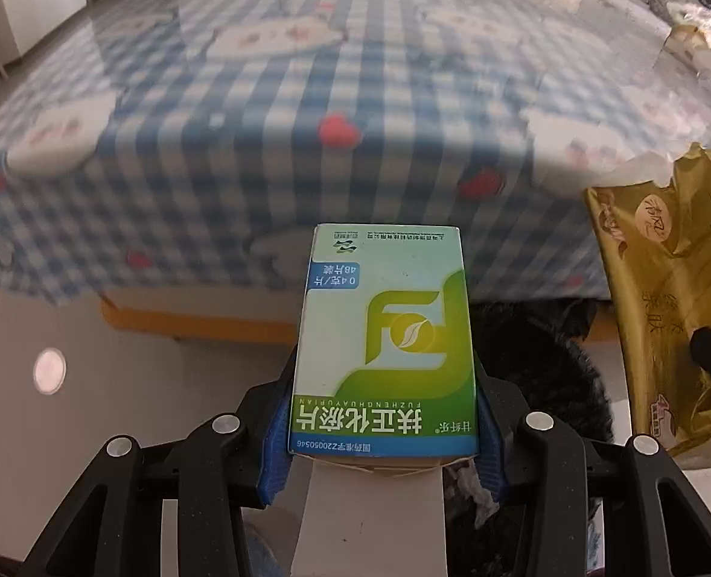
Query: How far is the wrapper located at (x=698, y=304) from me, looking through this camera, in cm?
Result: Approximately 12.7 cm.
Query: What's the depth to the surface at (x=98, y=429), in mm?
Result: Approximately 505 mm.
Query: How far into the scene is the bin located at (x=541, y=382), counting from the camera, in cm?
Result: Approximately 37.1 cm.
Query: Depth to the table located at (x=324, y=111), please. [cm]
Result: Approximately 17.4 cm.
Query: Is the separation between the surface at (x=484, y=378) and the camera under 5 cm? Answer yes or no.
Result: No.
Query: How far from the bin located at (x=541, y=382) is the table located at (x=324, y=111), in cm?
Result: Approximately 35.8 cm.
